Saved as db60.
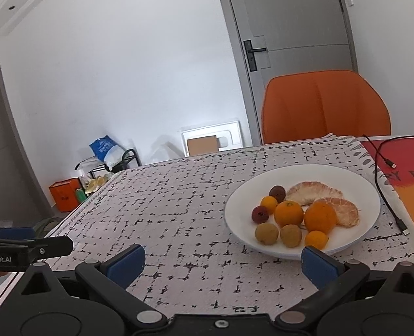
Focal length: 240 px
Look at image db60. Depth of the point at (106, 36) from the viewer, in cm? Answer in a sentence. I'd say 170cm.
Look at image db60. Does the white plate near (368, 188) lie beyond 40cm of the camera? no
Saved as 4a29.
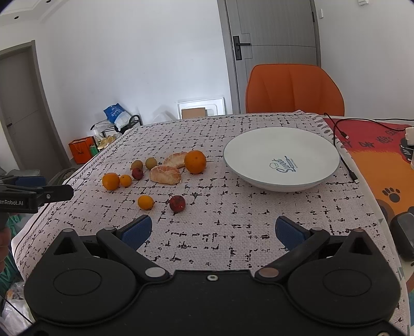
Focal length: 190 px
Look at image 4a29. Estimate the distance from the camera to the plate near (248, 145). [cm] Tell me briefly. Maybe 38cm.
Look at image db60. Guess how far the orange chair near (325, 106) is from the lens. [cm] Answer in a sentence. The orange chair near (325, 106) sits about 77cm away.
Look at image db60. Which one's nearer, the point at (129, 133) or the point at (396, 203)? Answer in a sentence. The point at (396, 203) is nearer.
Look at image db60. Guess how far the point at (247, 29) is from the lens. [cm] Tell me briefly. Roughly 149cm from the viewpoint.
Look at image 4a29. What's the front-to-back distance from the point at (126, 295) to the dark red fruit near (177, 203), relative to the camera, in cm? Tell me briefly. About 23cm further away.
